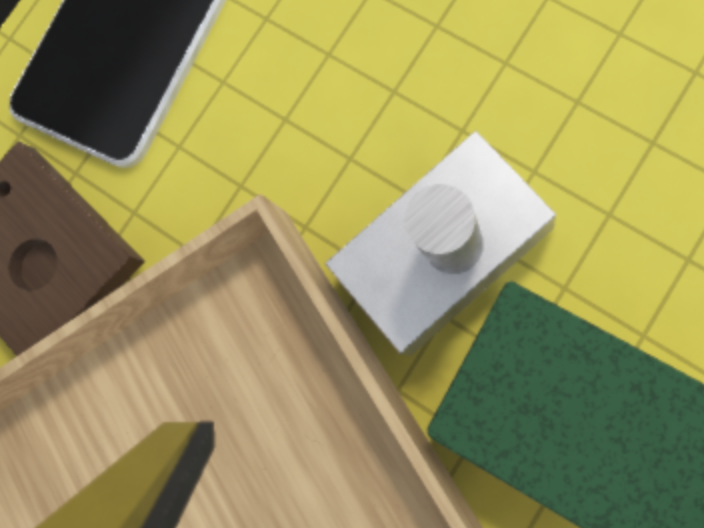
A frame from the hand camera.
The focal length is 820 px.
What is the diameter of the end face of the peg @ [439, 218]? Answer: about 2 cm
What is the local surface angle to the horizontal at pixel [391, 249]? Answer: about 0°
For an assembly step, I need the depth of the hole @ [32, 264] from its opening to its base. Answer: about 1 cm
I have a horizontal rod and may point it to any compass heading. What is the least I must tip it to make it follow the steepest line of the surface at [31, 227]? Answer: about 0°
